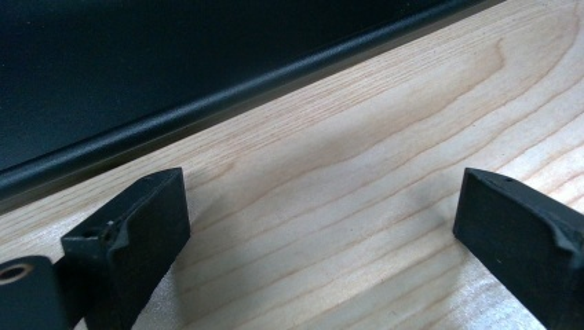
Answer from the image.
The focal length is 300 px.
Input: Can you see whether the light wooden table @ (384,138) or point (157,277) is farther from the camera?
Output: Looks like the light wooden table @ (384,138).
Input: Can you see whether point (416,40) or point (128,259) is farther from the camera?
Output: Looks like point (416,40).
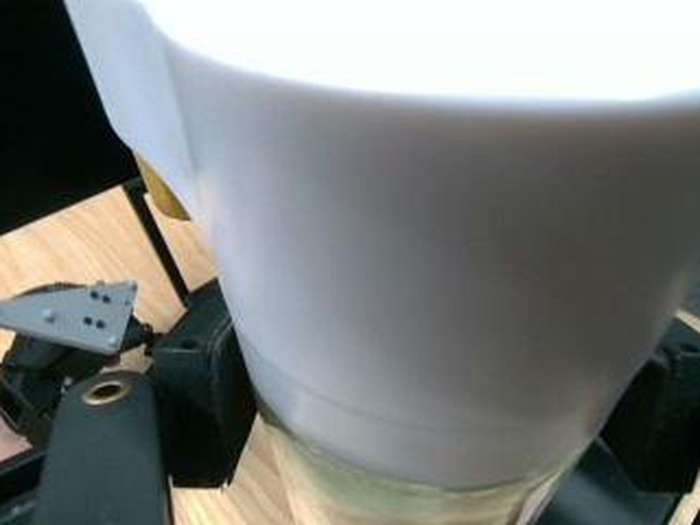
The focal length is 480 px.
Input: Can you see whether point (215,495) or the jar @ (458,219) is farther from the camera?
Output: Looks like point (215,495).
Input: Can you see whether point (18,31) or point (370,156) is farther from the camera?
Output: Looks like point (18,31).
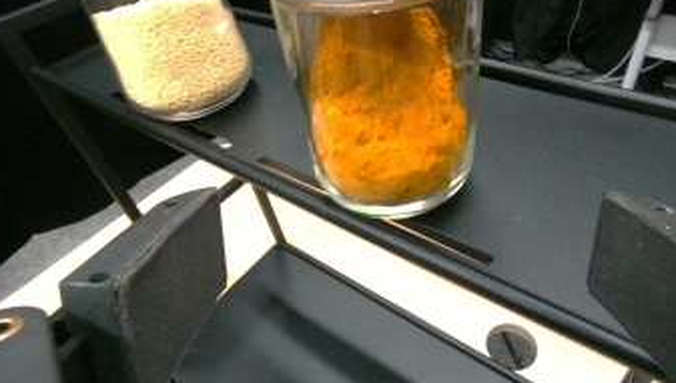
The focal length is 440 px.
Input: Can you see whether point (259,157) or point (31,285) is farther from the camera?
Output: Looks like point (31,285).
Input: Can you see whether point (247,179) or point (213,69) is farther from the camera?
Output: Looks like point (213,69).
